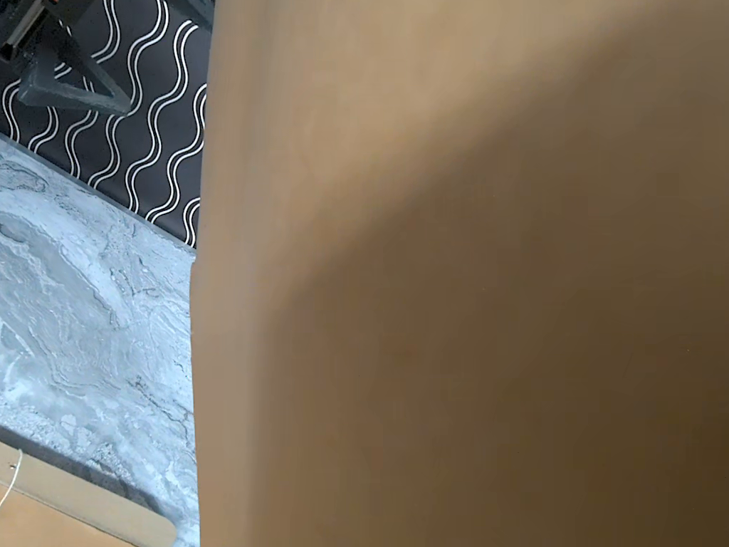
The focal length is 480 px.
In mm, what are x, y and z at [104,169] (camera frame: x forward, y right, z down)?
(549, -323, -123)

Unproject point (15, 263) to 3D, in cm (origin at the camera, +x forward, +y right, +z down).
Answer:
(39.0, -32.7, -1.1)

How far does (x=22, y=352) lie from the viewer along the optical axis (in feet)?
1.106

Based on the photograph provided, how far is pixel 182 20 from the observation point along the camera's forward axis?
48.7cm

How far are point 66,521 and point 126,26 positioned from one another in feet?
1.497

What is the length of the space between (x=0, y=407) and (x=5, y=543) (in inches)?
3.88

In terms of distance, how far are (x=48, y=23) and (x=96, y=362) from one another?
25.0 centimetres

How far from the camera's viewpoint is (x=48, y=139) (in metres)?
0.528

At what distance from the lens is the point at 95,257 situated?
0.458 metres

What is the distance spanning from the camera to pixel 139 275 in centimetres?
48.3

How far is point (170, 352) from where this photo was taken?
1.444 feet

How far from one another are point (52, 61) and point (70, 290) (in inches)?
7.45

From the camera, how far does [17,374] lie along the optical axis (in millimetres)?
322

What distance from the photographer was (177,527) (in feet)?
1.086

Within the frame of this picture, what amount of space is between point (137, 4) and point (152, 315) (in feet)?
0.984

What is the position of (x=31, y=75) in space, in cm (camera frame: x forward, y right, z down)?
(31.7, -24.4, -13.8)

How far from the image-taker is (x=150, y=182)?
1.844 ft
